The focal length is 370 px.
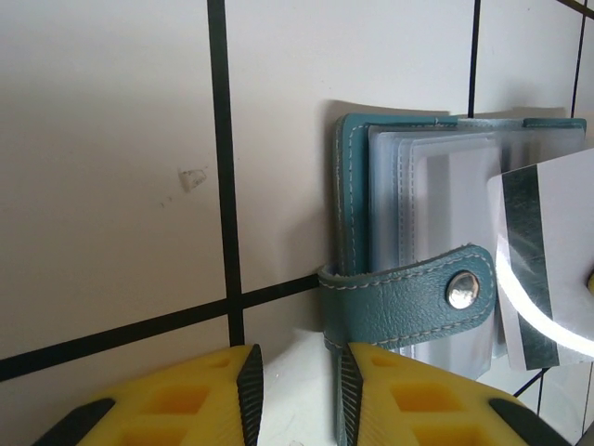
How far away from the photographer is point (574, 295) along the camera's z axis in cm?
13.8

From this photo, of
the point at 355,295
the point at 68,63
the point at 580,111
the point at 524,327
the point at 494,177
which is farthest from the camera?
the point at 580,111

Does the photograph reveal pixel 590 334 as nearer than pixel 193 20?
No

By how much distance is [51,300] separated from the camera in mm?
65

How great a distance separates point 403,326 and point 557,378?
0.220 m

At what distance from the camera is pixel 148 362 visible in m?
0.077

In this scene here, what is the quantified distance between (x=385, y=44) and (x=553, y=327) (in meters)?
0.124

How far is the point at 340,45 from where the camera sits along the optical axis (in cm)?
9.5

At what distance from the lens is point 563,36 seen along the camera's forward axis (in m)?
0.172

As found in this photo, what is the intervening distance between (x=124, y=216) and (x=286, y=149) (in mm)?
40

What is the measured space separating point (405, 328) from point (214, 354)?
47mm

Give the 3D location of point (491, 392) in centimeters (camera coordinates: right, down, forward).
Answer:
(3.5, 3.0, 6.5)

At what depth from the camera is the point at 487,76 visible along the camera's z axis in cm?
13.8

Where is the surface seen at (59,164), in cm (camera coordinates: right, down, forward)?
(-4.1, -1.0, 6.3)

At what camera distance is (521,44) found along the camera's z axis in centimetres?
15.0

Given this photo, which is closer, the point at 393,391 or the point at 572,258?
the point at 393,391

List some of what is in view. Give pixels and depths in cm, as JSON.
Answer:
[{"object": "snap strap", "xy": [409, 296], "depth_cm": 9.0}]

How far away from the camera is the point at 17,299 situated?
62 mm
